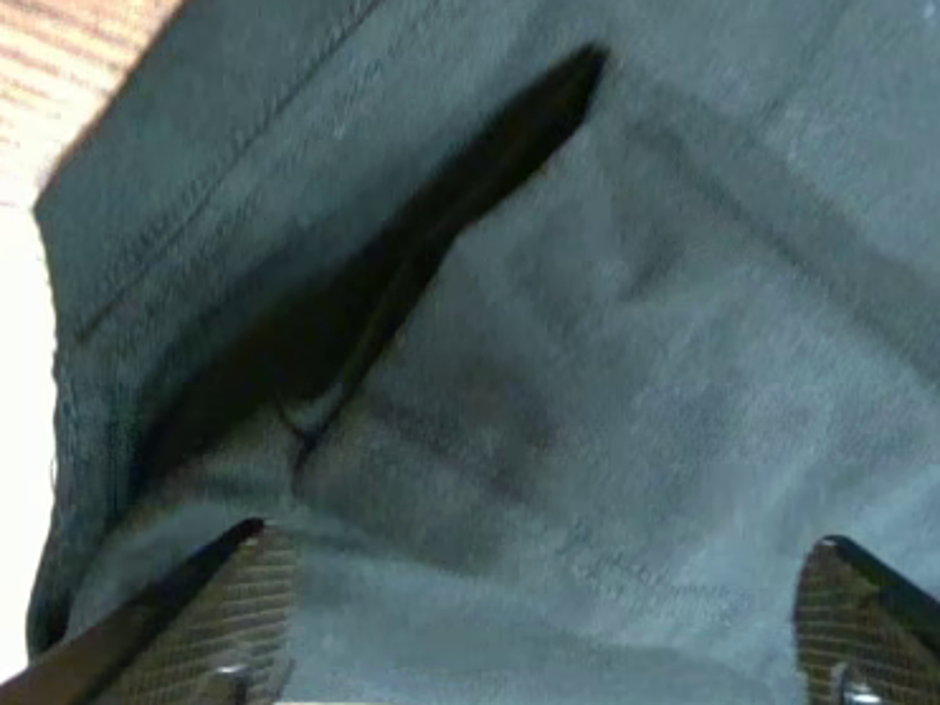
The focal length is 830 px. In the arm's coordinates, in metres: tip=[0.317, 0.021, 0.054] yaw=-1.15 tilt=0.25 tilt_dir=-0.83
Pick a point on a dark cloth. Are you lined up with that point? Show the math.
Dark cloth: at (905, 295)
Going straight down, the gripper lands at: (464, 329)
Error right in the picture ≈ 0.095 m
Error up in the picture ≈ -0.002 m
Picture right, in the arm's axes = (cos(yaw), sin(yaw)) = (cos(-1.15), sin(-1.15)) = (0.408, -0.913)
Picture up, in the arm's axes = (-sin(yaw), cos(yaw)) = (0.913, 0.408)
Move = error right × picture right + error up × picture up = 0.095 × (0.408, -0.913) + (-0.002) × (0.913, 0.408) = (0.037, -0.088) m
Goal = tip + move = (0.317, 0.021) + (0.037, -0.088) = (0.354, -0.067) m
Distance to move = √(0.037² + (-0.088)²) = 0.095 m
Lined up (within 0.02 m)? 0.095 ≥ 0.02, so no
